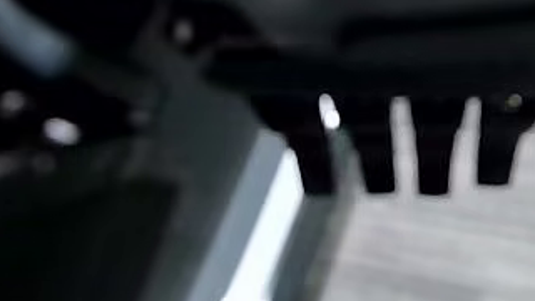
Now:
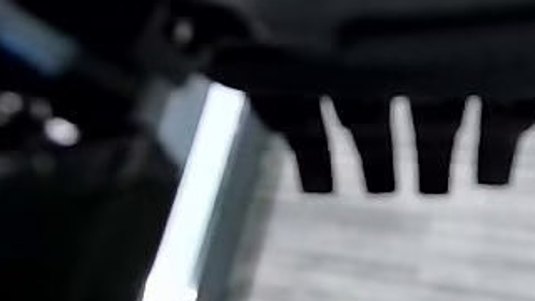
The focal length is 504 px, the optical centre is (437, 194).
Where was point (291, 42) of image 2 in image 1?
on the gripper
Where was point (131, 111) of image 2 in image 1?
on the gripper
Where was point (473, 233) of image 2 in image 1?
out of view
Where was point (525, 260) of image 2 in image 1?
out of view
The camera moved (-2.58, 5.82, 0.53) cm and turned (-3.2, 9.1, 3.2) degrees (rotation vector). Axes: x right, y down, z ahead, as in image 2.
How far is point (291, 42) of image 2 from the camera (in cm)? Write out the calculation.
In image 1: it moves with the camera, so can't triangulate
Depth by eye ≈ 6.3 cm
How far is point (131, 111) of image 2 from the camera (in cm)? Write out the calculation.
In image 1: it moves with the camera, so can't triangulate
Depth by eye ≈ 6.8 cm
